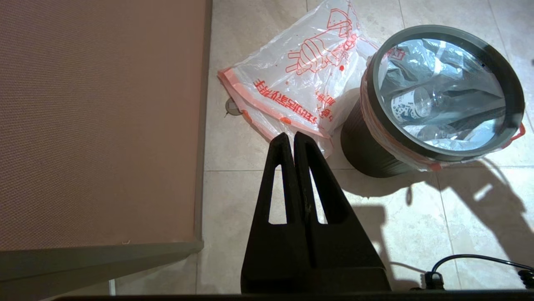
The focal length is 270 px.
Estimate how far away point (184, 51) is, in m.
0.548
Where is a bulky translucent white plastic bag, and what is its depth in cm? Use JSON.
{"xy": [292, 86], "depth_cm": 72.8}
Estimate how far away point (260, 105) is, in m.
0.720
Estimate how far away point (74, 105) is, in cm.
23.8
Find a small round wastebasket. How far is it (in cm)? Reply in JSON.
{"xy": [436, 113], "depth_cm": 48.2}
